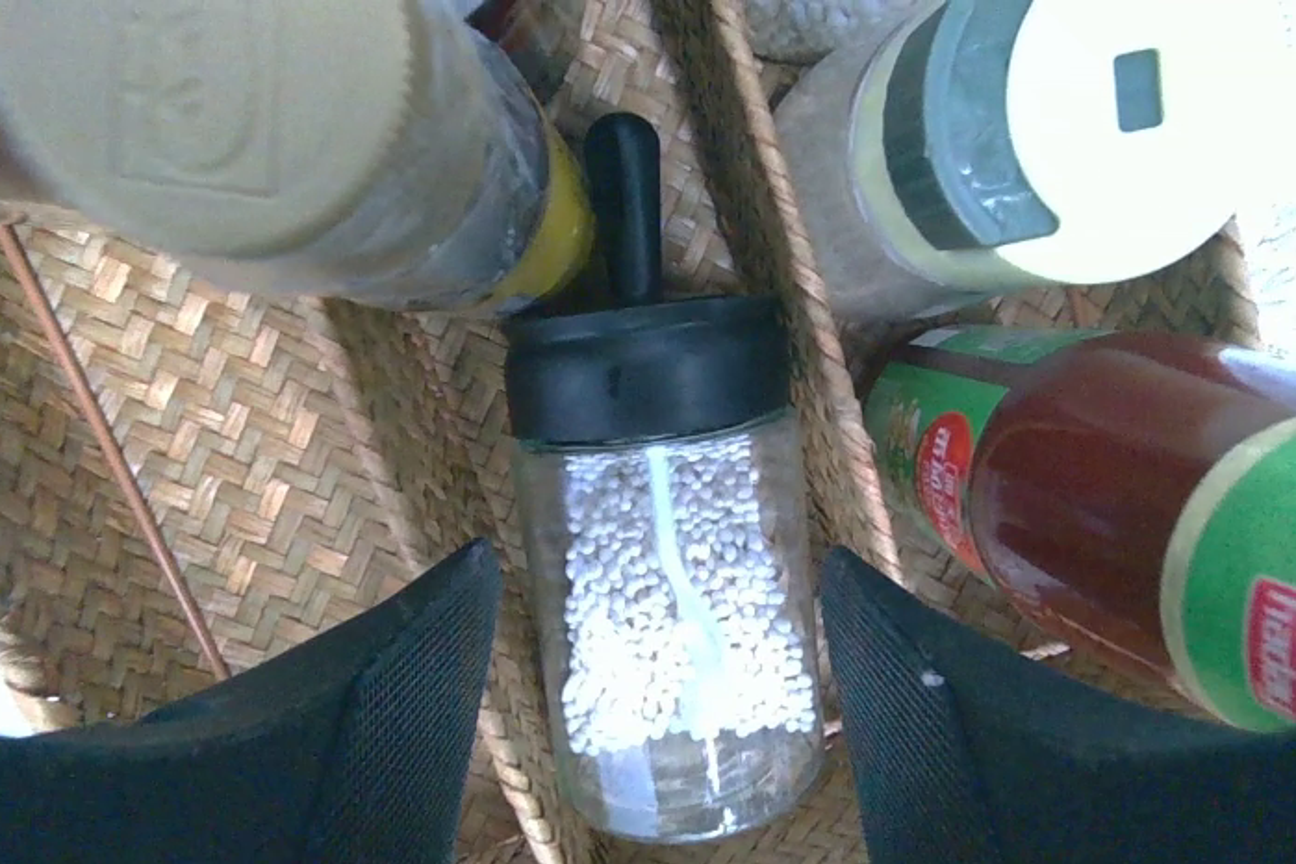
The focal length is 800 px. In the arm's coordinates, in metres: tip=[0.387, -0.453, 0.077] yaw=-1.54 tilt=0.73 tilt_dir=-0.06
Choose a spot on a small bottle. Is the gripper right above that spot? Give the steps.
Small bottle: at (1196, 495)
Spot straight below the gripper: (655, 531)
Offset right in the image ≈ 0.060 m
Offset up in the image ≈ 0.022 m
Image right, in the arm's axes = (cos(yaw), sin(yaw)) = (cos(-1.54), sin(-1.54)) = (0.031, -1.000)
Image up, in the arm's axes = (-sin(yaw), cos(yaw)) = (1.000, 0.031)
Move = offset right × image right + offset up × image up = 0.060 × (0.031, -1.000) + 0.022 × (1.000, 0.031) = (0.024, -0.059) m
New position = tip + move = (0.387, -0.453) + (0.024, -0.059) = (0.411, -0.512) m
Distance to move = √(0.024² + (-0.059)²) = 0.064 m
Lined up (within 0.02 m)? 0.064 ≥ 0.02, so no
